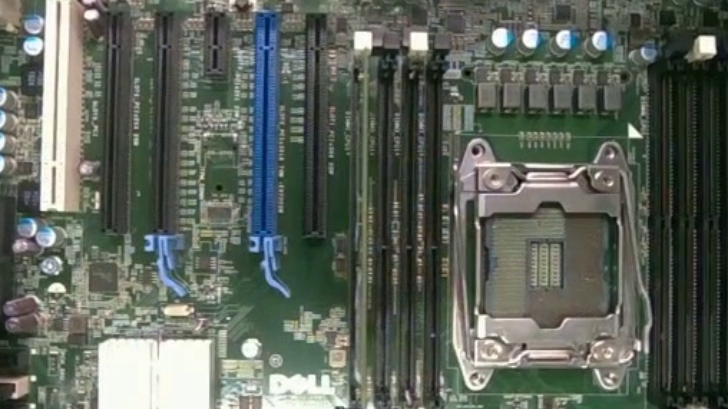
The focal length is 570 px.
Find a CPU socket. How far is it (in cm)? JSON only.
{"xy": [549, 290], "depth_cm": 23.2}
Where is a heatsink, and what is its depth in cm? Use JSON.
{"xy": [154, 382], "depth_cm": 22.3}
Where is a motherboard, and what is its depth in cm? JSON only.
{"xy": [341, 174], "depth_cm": 23.5}
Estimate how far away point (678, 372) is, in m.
0.230
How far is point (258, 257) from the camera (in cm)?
23.4
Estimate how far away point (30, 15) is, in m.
0.234
